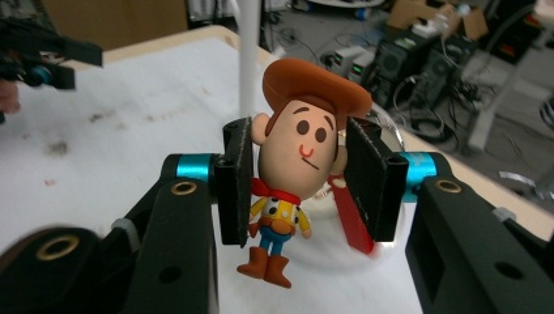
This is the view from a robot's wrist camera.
> Is the small cowboy figurine at pixel (297, 160) farther from the camera than the spot at (29, 229)? True or false?
false
> Camera-to-spot at (160, 140) range? No need to be exact.
36 centimeters.
> what's the real distance the small cowboy figurine at pixel (297, 160) to the spot at (471, 89)
No need to be exact.
Looks like 196 centimeters.
> For this image, is the camera closer to the spot at (373, 155) or not, when compared with the spot at (153, 124)? True or false?
true
> distance from the spot at (354, 281) to the spot at (373, 155)? No need to be exact.
The distance is about 20 centimeters.
> please estimate depth for the spot at (354, 281)
No need to be exact.
25 centimeters from the camera.
> how far away is the spot at (29, 229) from the spot at (160, 140)
No need to be exact.
The distance is about 16 centimeters.
> In this picture, how far from the camera is the spot at (536, 96)? No need to be exact.
It's roughly 165 centimeters from the lens.
